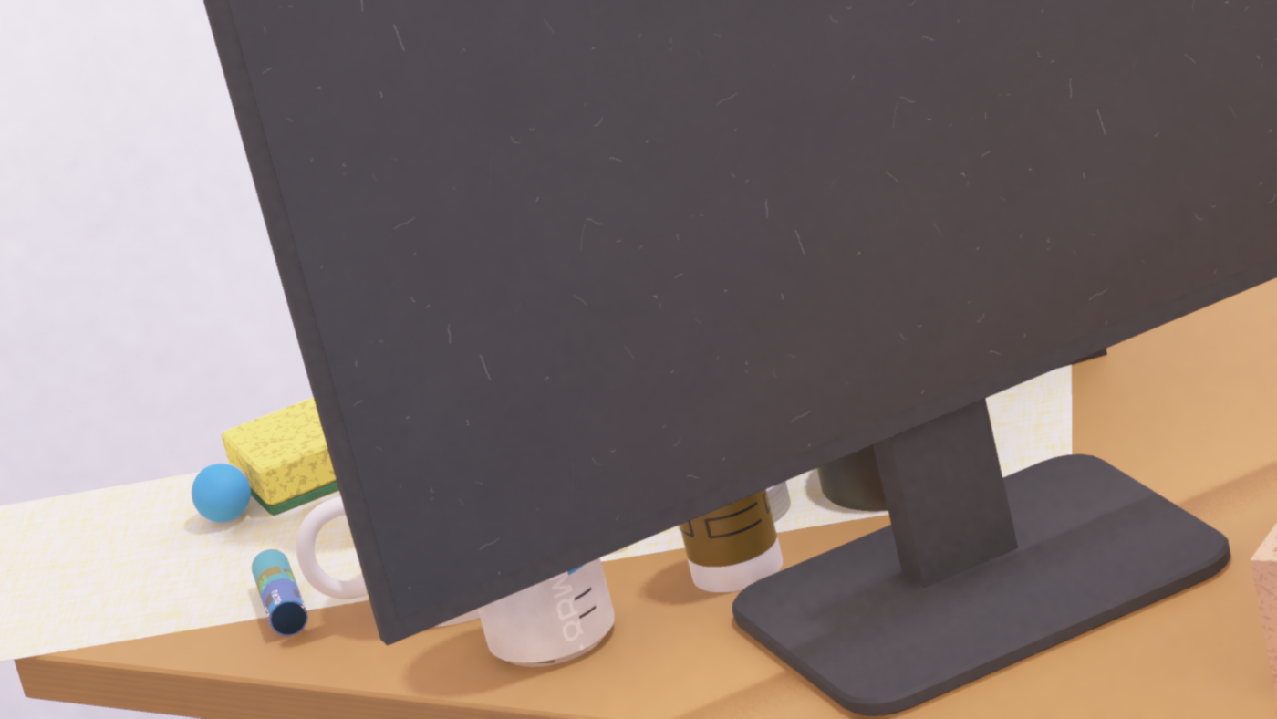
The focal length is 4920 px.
far object the ball located at [221, 493] vs the monitor located at [752, 288]	ball
the battery located at [279, 592] camera depth (m)	2.63
the surface at [1242, 205] depth (m)	2.49
